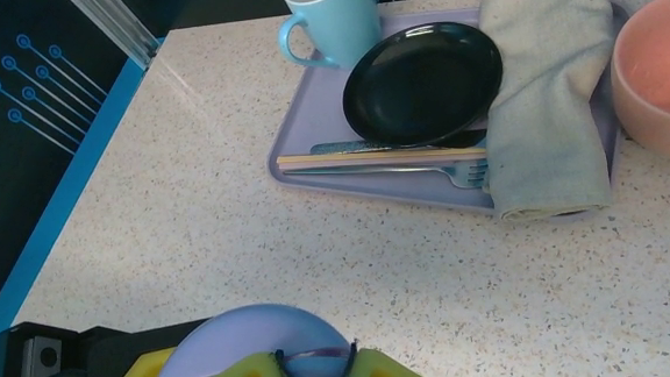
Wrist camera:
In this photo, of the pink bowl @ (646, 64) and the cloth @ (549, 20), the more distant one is the cloth.
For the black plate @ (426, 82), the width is 15 cm.
